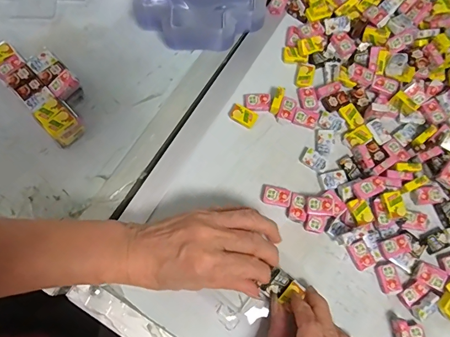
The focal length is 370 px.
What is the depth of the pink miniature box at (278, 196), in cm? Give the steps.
Edge pixels: (261, 193), (290, 199)
True span ≈ 3.0 cm
Span in the image = √((290 − 261)² + (199 − 193)²) = 30 px
Distance from the camera = focal length × true span / span in the image = 370 × 3.0 / 30 = 37.0 cm
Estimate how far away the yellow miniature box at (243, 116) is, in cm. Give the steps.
Edge pixels: (231, 109), (255, 122)
True span ≈ 2.9 cm
Span in the image = √((255 − 231)² + (122 − 109)²) = 27 px
Distance from the camera = focal length × true span / span in the image = 370 × 2.9 / 27 = 39.7 cm
